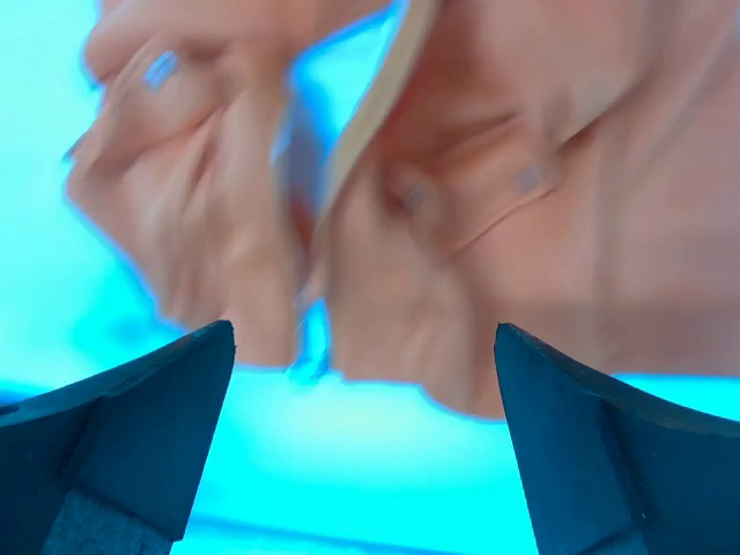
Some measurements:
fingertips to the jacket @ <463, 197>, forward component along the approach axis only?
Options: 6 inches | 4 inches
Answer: 6 inches
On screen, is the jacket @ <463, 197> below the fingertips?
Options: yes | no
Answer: no
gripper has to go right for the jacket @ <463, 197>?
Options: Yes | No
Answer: Yes
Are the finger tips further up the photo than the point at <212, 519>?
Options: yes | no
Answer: yes
